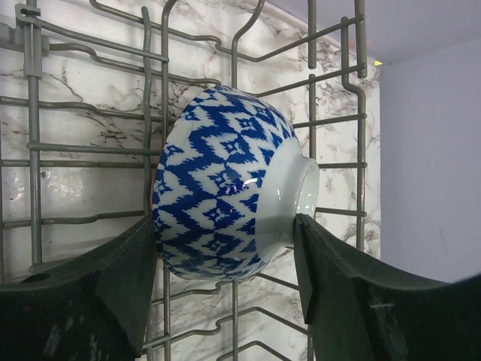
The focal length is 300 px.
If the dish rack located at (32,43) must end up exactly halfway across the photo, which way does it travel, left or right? right
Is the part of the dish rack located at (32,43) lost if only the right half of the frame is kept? yes
